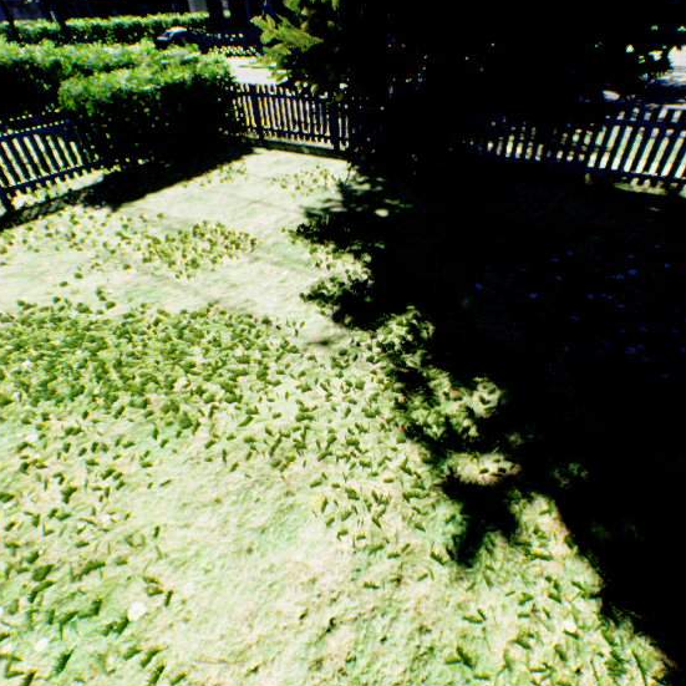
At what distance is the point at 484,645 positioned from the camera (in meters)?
2.26

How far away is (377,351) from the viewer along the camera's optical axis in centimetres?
419

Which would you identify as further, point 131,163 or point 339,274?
point 131,163

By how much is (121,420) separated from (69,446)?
1.41 feet

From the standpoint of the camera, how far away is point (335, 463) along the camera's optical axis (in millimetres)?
3149

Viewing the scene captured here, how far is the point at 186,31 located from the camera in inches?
1251

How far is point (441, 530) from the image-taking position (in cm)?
276

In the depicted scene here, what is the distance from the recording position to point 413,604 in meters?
2.43

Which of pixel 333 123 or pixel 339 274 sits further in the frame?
pixel 333 123

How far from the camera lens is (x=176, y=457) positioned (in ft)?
10.8

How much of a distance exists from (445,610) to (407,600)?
0.74 ft

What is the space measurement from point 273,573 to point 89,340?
3.36 meters

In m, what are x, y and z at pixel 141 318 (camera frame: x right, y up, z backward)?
(-2.42, 0.30, -4.79)

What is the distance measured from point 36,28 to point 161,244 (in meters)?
50.2

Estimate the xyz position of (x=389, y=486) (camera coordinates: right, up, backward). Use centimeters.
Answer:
(35, -109, -303)

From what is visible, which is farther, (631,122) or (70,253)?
(631,122)

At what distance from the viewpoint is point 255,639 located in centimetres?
233

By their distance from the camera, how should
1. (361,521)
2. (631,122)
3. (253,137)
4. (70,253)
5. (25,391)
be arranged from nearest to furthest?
(361,521) → (25,391) → (70,253) → (631,122) → (253,137)

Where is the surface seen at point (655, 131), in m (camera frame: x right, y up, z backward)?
(8.07, 5.47, -10.22)

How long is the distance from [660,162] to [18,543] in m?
9.86

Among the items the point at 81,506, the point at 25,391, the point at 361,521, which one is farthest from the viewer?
the point at 25,391

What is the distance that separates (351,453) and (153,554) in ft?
5.09

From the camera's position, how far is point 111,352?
4245 mm
